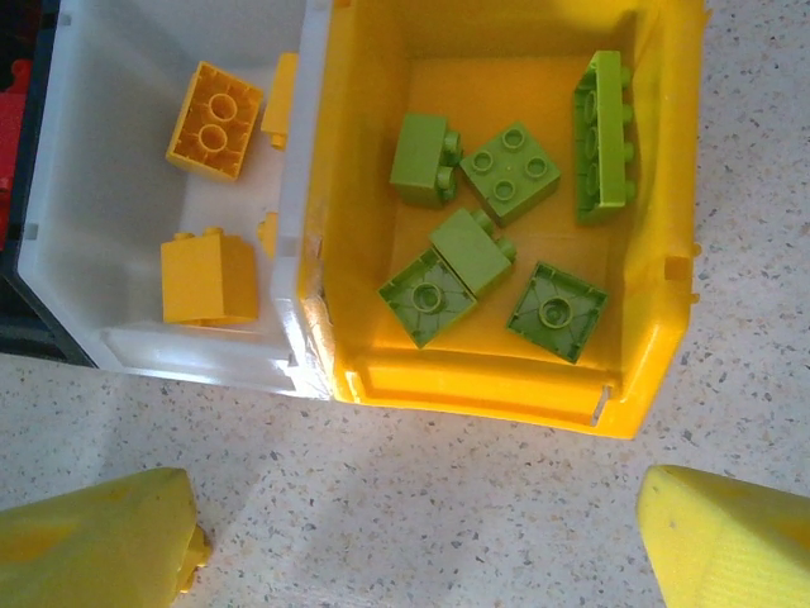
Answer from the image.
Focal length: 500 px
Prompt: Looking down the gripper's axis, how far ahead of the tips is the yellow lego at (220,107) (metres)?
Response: 0.193m

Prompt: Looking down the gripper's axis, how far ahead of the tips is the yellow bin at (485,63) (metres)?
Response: 0.197m

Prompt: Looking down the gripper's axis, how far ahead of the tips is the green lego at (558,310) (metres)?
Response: 0.112m

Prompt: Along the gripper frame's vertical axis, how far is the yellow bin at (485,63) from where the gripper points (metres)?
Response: up 0.073m

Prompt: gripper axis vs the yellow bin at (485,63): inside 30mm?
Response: no

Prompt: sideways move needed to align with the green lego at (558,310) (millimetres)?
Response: right 60mm

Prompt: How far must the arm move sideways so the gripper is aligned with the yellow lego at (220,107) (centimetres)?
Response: left 9.4cm

